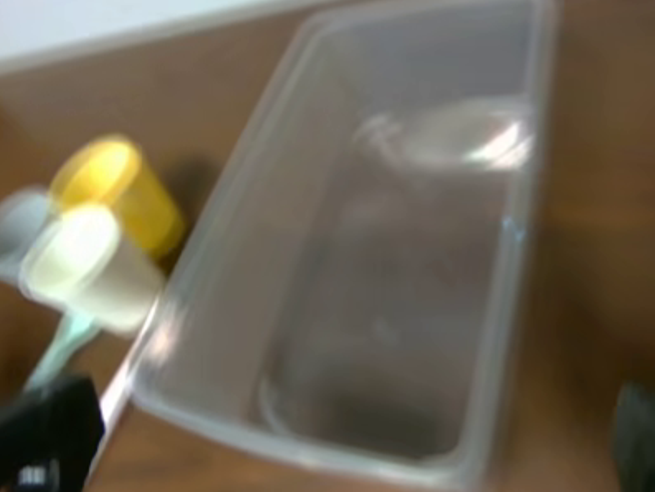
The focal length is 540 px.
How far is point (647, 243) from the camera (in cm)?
32.0
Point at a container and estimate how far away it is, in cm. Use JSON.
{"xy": [322, 359], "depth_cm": 35.5}
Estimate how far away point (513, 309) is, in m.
0.32
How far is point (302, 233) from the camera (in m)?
0.41
